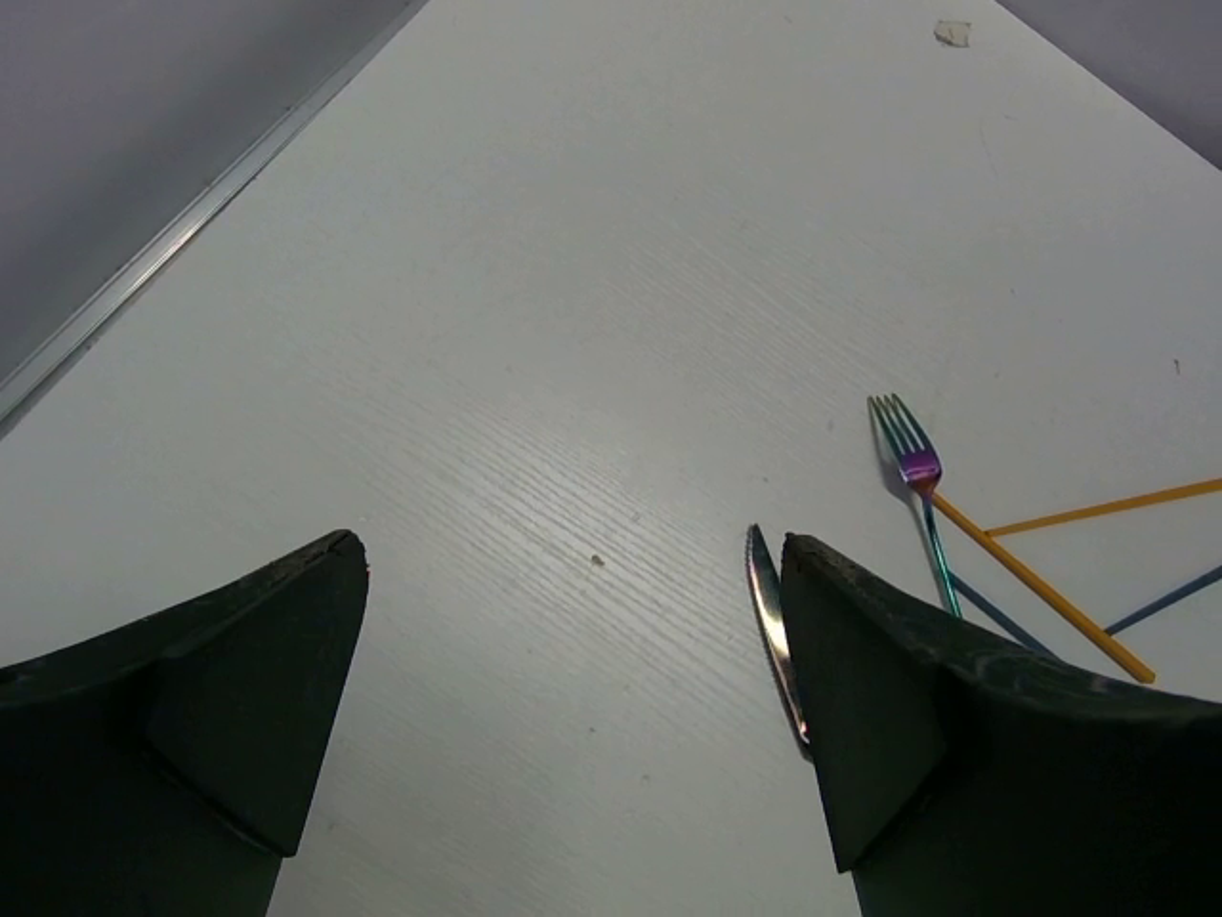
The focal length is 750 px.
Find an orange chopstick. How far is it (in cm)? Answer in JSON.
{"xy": [1062, 606], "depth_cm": 41.7}
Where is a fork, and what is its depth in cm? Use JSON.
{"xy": [919, 463], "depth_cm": 40.4}
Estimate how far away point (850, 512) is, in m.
0.405
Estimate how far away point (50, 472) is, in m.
0.328
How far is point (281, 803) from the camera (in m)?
0.111
